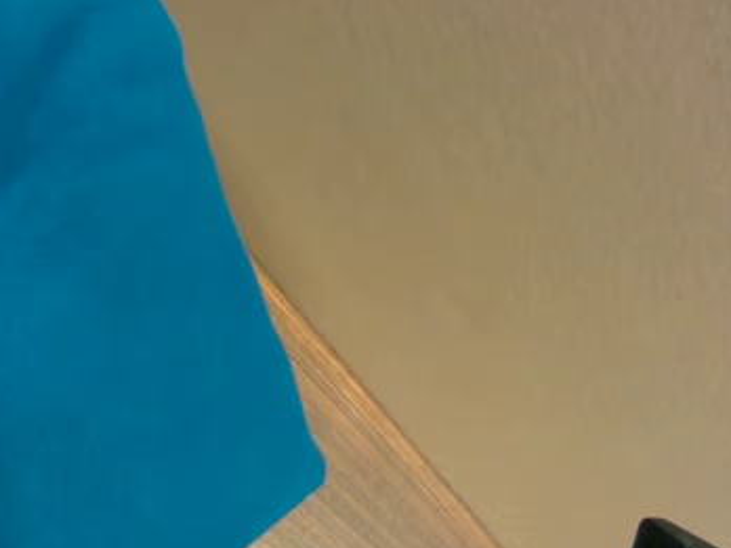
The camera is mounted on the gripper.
If I'm looking through this camera, how far away is the point at 669,1?

25.1 cm.

camera to the point at 656,53 longer than camera to the point at 442,198?

Nope.

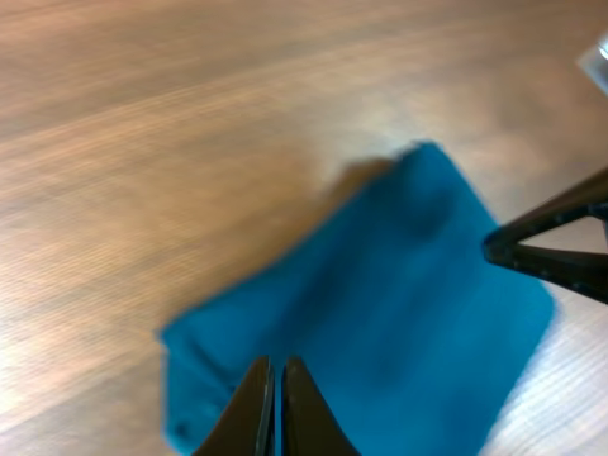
If I'm looking through this camera, how far away is the point at 523,80?

37.1 cm.

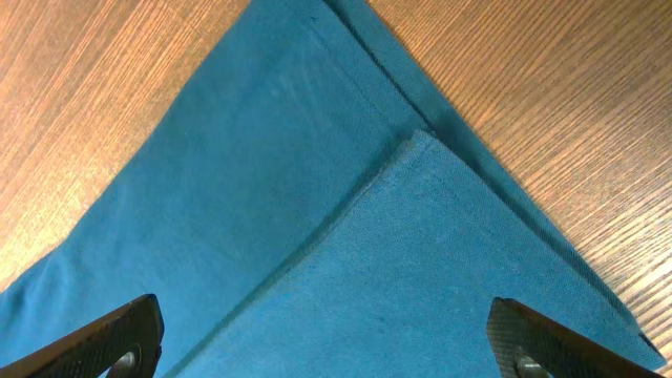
If I'm looking through this camera, how far away is the point at 623,63?

18.0 cm.

